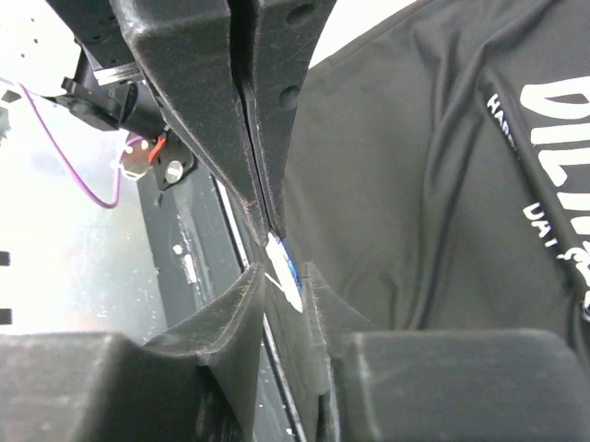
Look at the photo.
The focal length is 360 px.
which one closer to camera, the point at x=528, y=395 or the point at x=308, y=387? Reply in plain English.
Depth-wise, of the point at x=528, y=395 and the point at x=308, y=387, the nearer is the point at x=528, y=395.
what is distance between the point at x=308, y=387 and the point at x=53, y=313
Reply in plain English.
Between the point at x=308, y=387 and the point at x=53, y=313, the distance is 0.475 m.
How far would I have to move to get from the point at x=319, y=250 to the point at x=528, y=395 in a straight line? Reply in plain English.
Between the point at x=319, y=250 and the point at x=528, y=395, the distance is 0.309 m.
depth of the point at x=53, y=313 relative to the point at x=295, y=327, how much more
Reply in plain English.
Depth-wise, the point at x=53, y=313 exceeds the point at x=295, y=327 by 0.234 m.
